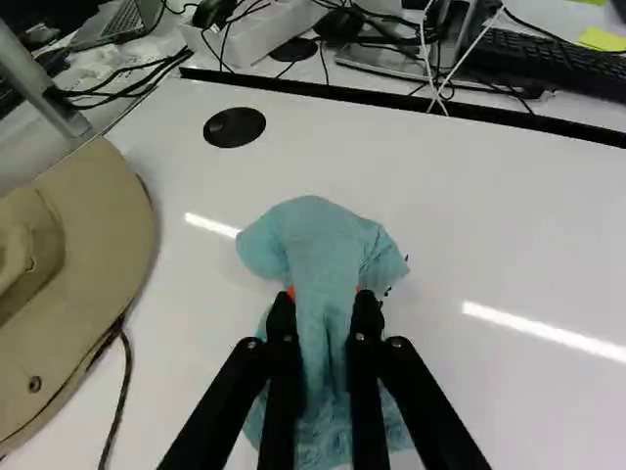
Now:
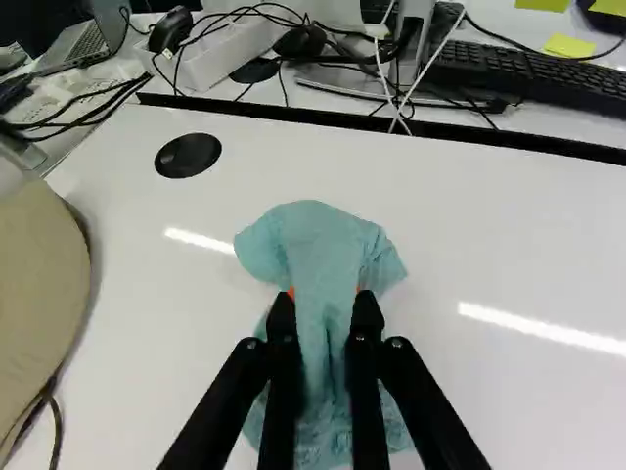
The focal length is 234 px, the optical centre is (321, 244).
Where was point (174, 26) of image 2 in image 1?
[218, 4]
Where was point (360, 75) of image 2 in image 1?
[400, 57]
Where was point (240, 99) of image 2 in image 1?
[281, 76]
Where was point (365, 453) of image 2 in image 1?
on the gripper
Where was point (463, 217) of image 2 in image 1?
[500, 193]
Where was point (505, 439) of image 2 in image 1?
[539, 384]
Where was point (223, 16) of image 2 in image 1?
out of view
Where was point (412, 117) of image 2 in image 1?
[451, 99]
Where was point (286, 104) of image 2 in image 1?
[327, 82]
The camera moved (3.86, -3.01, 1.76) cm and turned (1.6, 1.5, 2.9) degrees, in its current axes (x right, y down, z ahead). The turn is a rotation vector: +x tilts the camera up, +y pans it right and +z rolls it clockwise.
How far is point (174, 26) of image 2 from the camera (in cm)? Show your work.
In image 1: (218, 4)
Lens distortion: too large to triangulate
Estimated depth ≈ 37.4 cm
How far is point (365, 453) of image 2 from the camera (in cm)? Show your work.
In image 1: it moves with the camera, so can't triangulate
Estimated depth ≈ 7.9 cm
